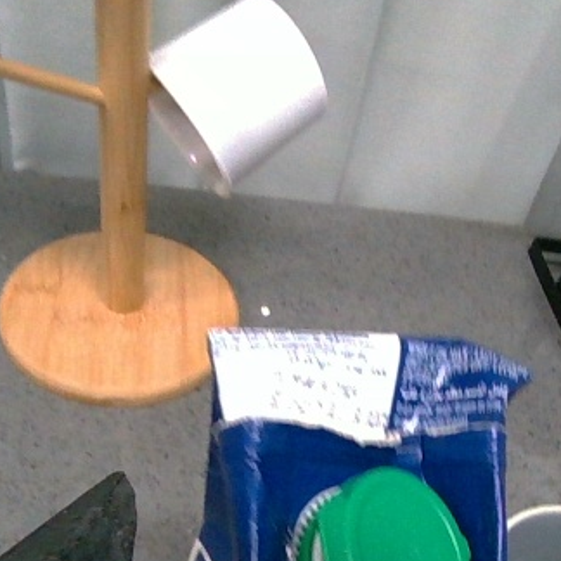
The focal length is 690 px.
Expressed in the hand's own frame, the displacement to the green cap is 0.4 cm to the left, 0.9 cm down and 0.2 cm forward.
